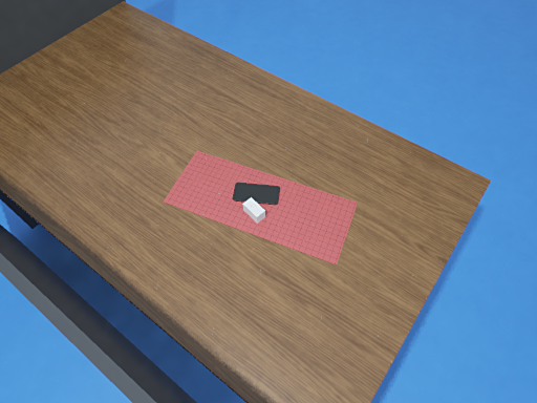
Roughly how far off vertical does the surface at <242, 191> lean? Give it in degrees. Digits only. 90
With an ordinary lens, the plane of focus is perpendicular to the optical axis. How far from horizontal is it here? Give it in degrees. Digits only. 33
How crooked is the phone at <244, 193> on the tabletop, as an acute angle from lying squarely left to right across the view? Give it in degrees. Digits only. 7
